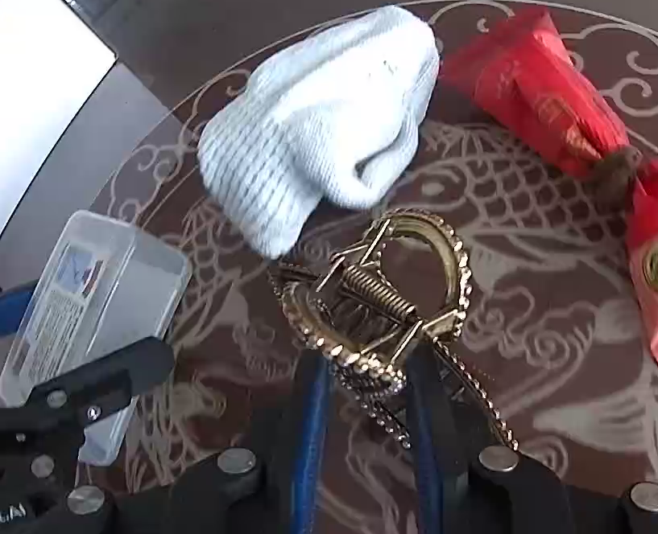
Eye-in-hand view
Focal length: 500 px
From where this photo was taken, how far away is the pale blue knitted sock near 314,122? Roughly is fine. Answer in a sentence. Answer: It's about 14 cm away.
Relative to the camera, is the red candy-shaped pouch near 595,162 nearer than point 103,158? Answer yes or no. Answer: yes
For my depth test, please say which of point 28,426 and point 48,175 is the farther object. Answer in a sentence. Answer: Point 48,175 is the more distant one.
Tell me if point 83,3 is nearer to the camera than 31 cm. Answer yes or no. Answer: no
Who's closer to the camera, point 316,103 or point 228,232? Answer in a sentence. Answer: That's point 316,103.
